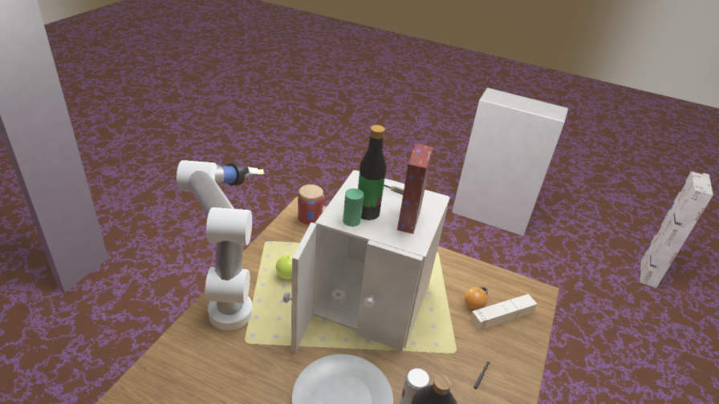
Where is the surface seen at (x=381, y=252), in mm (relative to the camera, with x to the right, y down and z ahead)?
(50, 115, 1178)

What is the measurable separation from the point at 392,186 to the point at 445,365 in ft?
1.549

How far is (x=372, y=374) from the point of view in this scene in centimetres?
126.6

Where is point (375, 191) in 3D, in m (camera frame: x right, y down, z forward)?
(0.036, -0.025, 1.193)

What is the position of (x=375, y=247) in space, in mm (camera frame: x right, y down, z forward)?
(35, 102, 1175)

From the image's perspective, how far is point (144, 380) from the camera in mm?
1215

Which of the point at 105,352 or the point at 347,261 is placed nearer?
the point at 347,261

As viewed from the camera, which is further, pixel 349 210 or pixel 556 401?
pixel 556 401

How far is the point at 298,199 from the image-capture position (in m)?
1.668

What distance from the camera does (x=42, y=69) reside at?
2.019 m

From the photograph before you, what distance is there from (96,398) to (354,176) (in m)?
1.503

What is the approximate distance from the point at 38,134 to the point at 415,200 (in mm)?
1708

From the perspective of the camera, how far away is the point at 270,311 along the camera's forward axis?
4.623ft

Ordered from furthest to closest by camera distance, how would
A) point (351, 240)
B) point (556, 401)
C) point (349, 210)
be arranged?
point (556, 401) → point (351, 240) → point (349, 210)

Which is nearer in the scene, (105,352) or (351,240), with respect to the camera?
(351,240)

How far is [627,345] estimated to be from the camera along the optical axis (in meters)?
2.527

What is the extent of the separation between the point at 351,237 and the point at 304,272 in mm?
361

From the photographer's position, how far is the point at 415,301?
1.245 m

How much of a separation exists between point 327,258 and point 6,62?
144.0 centimetres

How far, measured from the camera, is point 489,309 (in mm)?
1432

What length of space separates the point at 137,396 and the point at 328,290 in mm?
542

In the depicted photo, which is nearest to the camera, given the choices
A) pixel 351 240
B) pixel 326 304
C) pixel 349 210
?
pixel 349 210

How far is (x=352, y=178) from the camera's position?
137.8 cm
